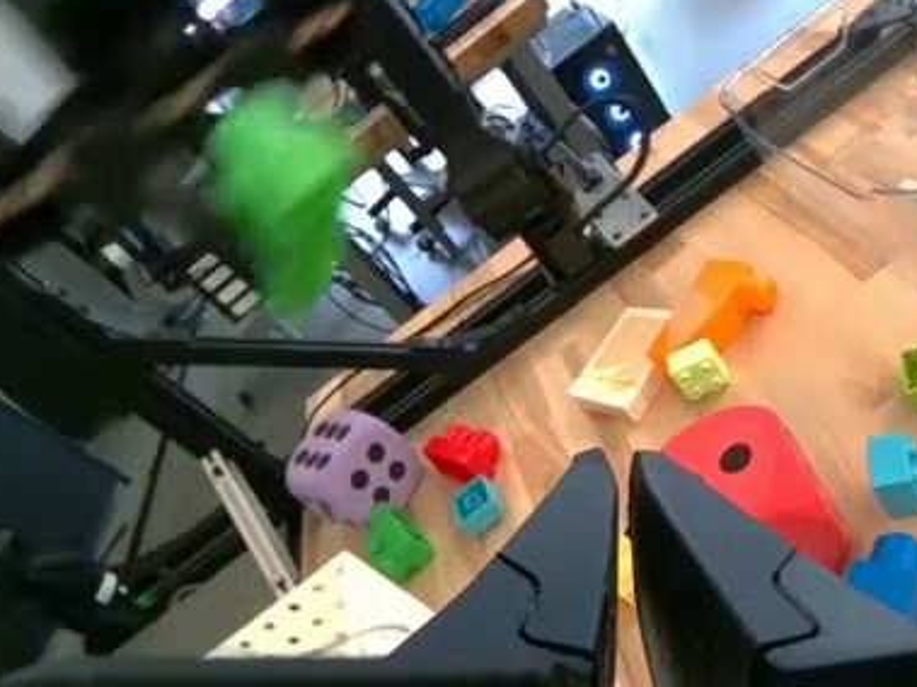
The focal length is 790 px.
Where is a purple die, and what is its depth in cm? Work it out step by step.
Pixel: (356, 468)
Edge pixels: (302, 438), (406, 500)
Size in pixels = sqrt((406 - 302)^2 + (500 - 438)^2) = 121 px
Real size: about 10.3 cm
Depth = focal length * real size / size in pixels = 790 * 10.3 / 121 = 67.2 cm
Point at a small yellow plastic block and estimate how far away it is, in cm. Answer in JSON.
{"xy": [695, 366], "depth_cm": 53.8}
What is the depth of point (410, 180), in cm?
300.3
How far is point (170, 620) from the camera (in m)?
0.80
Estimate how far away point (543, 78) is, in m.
1.82
